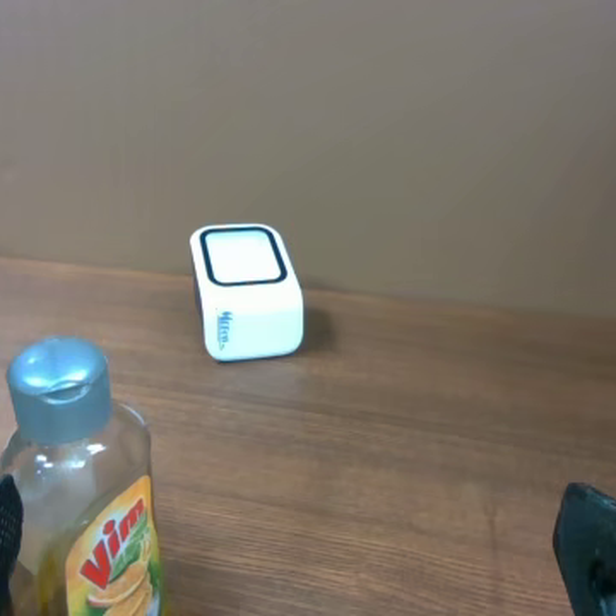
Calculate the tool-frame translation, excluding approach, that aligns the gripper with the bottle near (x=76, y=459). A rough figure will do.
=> left by 0.07 m; down by 0.05 m
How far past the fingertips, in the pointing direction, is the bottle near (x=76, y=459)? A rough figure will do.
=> 0.08 m
